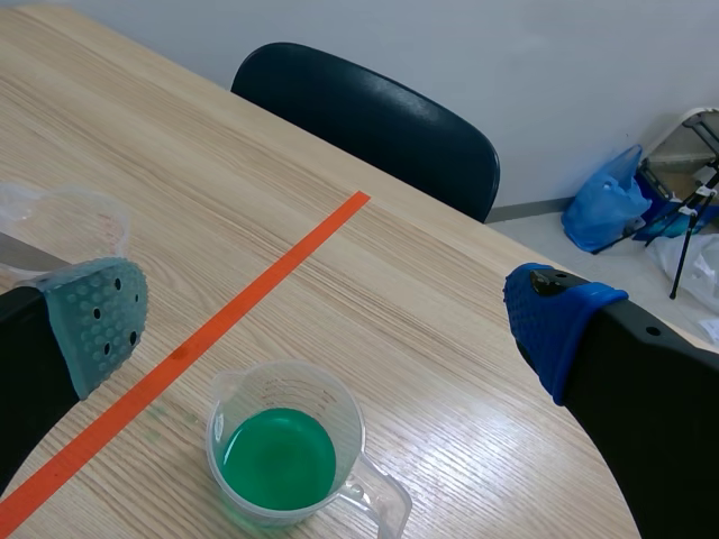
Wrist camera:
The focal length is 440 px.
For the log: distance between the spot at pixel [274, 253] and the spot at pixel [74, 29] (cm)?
Approximately 55.8 cm.
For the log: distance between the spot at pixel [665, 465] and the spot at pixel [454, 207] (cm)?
Approximately 55.9 cm.
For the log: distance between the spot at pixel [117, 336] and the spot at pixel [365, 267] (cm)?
Approximately 39.0 cm.
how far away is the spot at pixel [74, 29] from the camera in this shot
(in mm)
Approximately 686 mm.
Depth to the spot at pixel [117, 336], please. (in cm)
Approximately 9.7 cm.
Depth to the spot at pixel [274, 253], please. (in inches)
Approximately 18.4 in.
